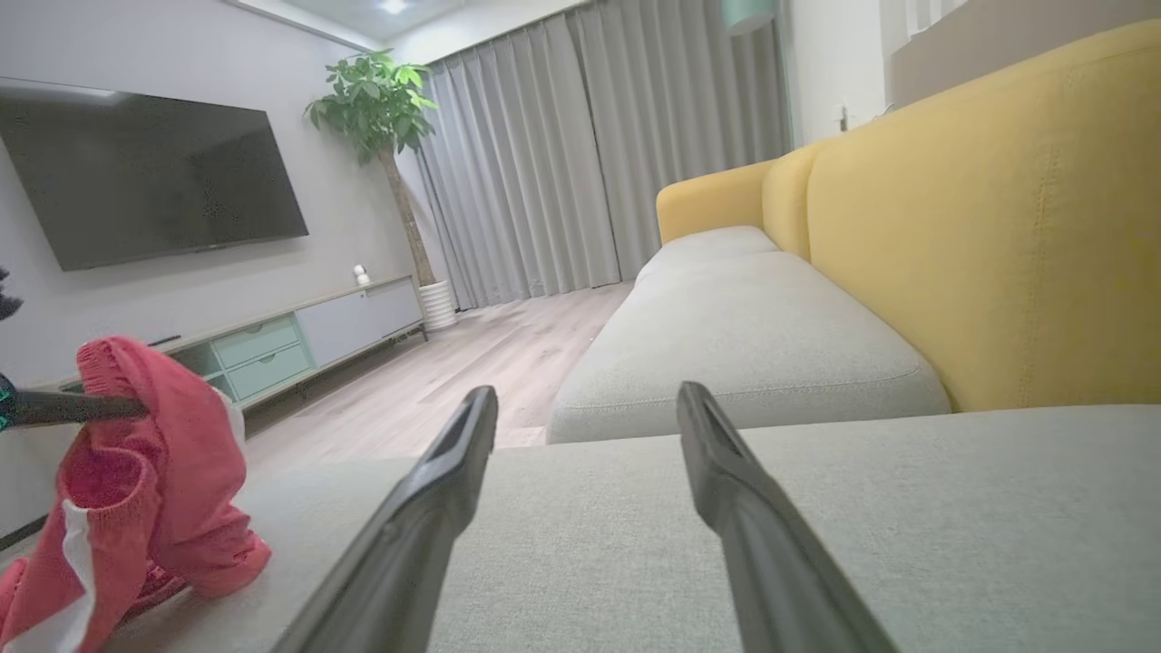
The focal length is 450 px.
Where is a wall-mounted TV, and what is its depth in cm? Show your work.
Location: (155, 180)
Edge pixels: (139, 94), (164, 255)
Span in the image = sqrt((164 - 139)^2 + (255 - 94)^2) = 163 px
Physical span: about 75.4 cm
Depth = focal length * physical span / span in the image = 450 * 75.4 / 163 = 208.2 cm
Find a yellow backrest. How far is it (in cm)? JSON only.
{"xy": [985, 196], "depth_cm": 47.9}
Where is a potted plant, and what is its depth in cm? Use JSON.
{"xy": [376, 102], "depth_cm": 305.5}
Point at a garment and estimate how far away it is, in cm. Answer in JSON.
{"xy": [147, 533], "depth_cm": 30.5}
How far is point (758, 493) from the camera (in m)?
0.077
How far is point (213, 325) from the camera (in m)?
2.262
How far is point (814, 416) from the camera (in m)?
0.580
